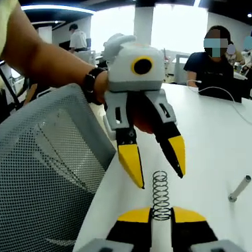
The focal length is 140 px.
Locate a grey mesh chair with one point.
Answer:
(34, 177)

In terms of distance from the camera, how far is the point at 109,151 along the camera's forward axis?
0.289 metres

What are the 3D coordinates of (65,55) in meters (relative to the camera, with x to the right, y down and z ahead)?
(-0.151, -0.164, 0.277)

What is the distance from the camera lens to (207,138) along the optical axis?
300mm

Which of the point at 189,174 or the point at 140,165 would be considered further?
the point at 189,174

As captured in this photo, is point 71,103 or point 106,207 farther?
point 71,103

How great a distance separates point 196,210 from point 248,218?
0.308ft

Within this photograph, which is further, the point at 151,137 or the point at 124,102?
the point at 151,137

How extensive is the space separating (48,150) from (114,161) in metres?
0.129

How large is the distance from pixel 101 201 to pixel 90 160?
9.0 centimetres

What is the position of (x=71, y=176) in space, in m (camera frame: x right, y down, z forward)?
(-0.101, 0.083, 0.224)

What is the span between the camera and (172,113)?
17.9cm

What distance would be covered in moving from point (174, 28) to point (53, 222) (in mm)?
4890

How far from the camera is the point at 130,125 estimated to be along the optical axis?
169mm

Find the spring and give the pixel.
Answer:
(160, 193)

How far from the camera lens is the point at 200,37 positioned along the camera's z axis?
3.323 m

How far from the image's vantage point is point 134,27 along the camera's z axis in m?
3.881

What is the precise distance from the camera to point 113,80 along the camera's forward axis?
17.4 cm

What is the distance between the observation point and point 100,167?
0.928 feet
